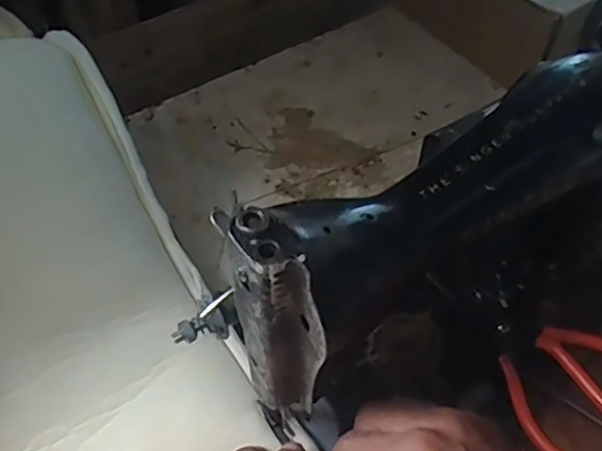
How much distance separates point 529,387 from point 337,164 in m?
0.248

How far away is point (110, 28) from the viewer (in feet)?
2.173

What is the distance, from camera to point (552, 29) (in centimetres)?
53.7

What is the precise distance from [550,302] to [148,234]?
0.287 meters

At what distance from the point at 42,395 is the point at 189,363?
0.278 ft

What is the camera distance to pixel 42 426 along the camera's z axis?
0.390 metres

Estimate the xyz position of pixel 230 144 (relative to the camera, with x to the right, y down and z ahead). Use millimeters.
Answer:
(-62, -73, 578)

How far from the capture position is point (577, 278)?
1.443ft

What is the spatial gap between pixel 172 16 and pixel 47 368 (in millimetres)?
438

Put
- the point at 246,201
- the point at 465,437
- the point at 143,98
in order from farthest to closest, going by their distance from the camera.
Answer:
1. the point at 143,98
2. the point at 246,201
3. the point at 465,437

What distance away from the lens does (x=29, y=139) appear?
0.417m

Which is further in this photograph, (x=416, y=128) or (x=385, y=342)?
(x=416, y=128)

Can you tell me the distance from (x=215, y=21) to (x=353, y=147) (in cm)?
27.4

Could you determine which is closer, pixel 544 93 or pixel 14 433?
pixel 544 93

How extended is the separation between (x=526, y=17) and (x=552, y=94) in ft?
0.857

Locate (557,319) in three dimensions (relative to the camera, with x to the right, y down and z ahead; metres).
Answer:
(0.184, 0.067, 0.441)

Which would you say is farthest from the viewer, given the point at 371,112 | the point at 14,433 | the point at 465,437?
the point at 371,112

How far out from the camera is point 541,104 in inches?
13.14

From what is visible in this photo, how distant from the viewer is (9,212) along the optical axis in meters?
0.399

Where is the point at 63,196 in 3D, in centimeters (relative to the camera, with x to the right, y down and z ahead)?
(-14.9, -1.9, 41.9)

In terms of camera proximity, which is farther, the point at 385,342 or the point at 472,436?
the point at 385,342

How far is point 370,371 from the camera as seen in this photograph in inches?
16.93

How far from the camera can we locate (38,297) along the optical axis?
0.402 meters
